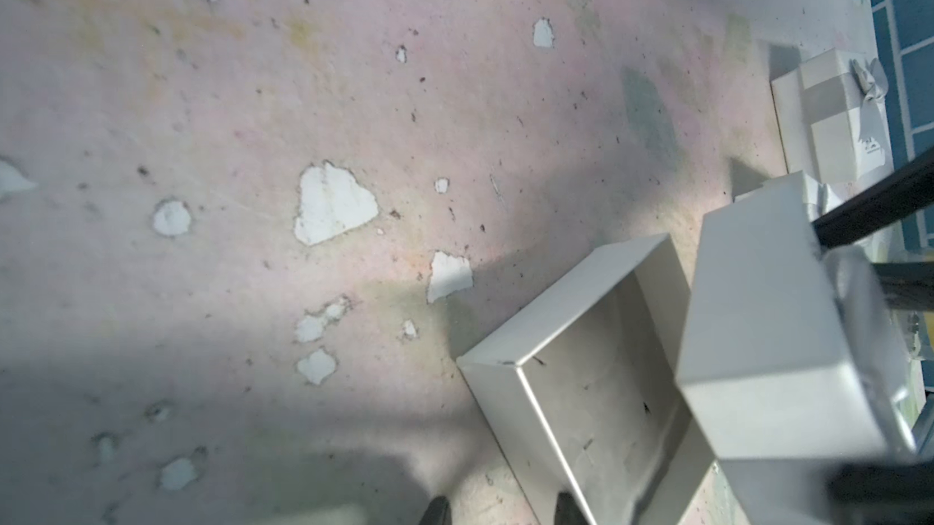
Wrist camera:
end effector tip to the box located at column 837, row 144 distance - 28 centimeters
